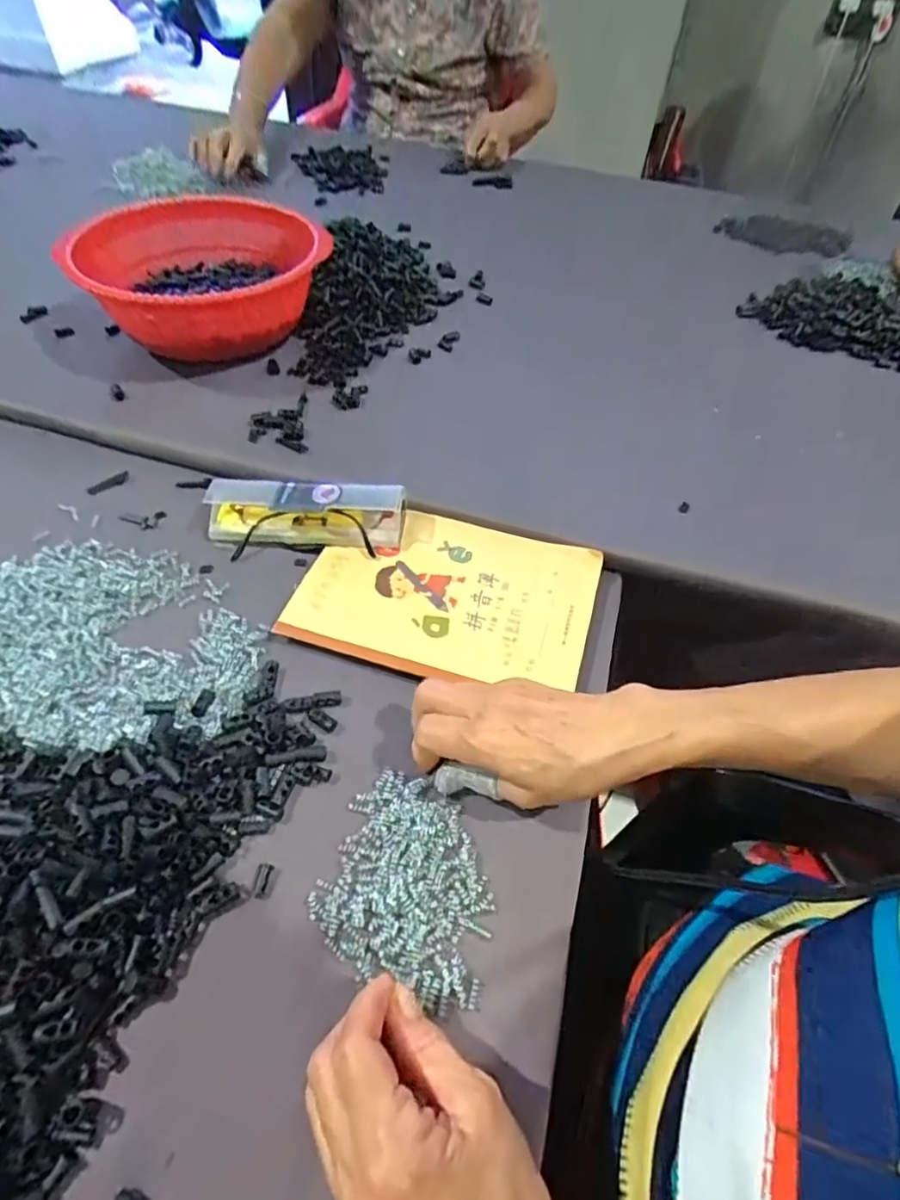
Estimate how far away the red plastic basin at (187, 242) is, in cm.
59.8
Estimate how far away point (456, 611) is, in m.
0.433
